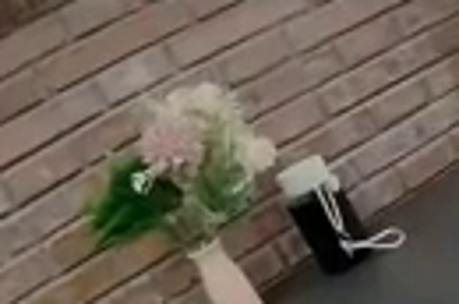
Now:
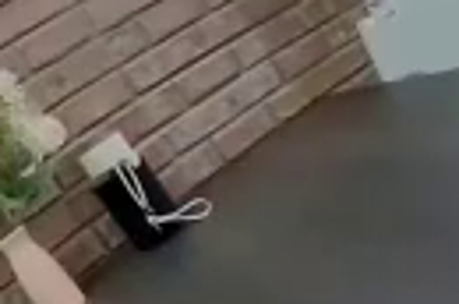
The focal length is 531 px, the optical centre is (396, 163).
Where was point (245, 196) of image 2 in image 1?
[434, 227]
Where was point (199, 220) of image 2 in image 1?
[392, 250]
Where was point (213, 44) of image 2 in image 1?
[405, 72]
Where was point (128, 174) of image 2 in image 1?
[328, 198]
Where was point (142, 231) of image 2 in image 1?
[333, 254]
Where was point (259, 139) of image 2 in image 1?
[442, 170]
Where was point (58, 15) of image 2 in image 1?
[258, 33]
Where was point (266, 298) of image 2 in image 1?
out of view
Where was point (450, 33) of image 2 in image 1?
out of view
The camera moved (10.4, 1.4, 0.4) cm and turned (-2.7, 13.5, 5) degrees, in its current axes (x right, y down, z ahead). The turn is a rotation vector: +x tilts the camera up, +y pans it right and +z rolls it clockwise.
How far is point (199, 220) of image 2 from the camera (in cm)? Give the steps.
In image 1: (392, 250)
Lens distortion: too large to triangulate
Depth by eye ≈ 69.9 cm
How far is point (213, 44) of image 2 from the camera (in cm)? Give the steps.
In image 1: (405, 72)
Lens distortion: too large to triangulate
Depth by eye ≈ 89.5 cm
